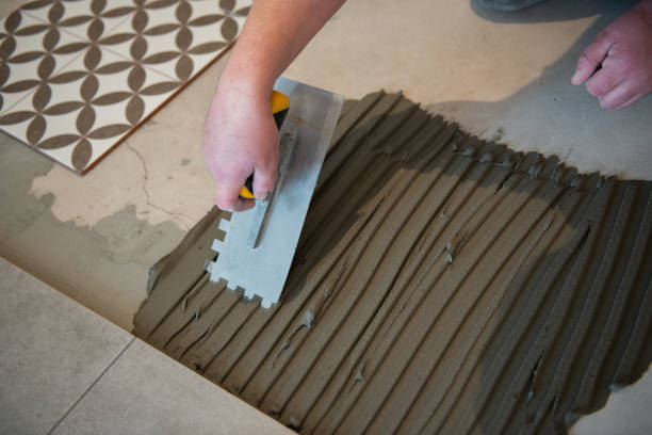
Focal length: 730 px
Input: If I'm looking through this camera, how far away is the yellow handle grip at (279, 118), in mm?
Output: 827 millimeters
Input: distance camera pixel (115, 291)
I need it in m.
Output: 0.962 meters
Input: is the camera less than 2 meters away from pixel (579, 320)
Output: yes
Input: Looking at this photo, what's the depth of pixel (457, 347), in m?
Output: 0.850 meters
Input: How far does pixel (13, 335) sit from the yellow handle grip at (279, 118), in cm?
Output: 41.7 centimeters
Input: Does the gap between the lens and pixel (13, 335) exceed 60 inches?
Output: no
